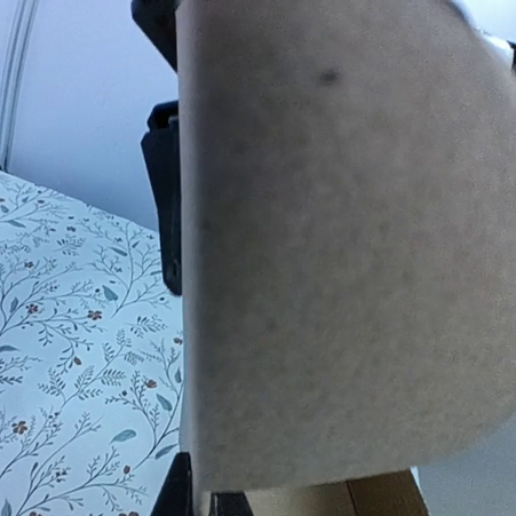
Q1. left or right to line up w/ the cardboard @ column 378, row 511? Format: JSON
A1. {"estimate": "right"}

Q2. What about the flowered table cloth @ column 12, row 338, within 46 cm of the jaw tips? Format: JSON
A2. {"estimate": true}

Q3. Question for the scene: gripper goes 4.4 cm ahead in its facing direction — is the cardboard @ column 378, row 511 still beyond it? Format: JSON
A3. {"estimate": false}

